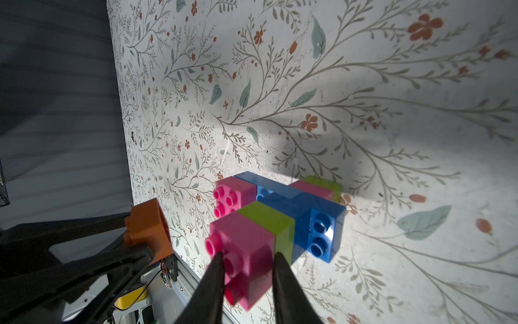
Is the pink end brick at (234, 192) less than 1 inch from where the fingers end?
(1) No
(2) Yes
1
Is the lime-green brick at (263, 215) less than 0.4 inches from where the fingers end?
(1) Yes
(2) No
2
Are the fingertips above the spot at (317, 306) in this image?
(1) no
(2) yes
2
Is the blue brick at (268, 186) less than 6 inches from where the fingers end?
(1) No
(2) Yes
2
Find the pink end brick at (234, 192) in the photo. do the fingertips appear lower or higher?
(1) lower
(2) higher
1
